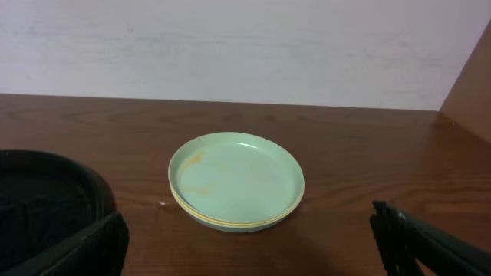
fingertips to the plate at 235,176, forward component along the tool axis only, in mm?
About 228 mm, forward only.

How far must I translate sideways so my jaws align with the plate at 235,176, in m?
Around 0.012 m left.

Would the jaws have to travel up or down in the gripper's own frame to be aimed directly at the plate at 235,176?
Move down.

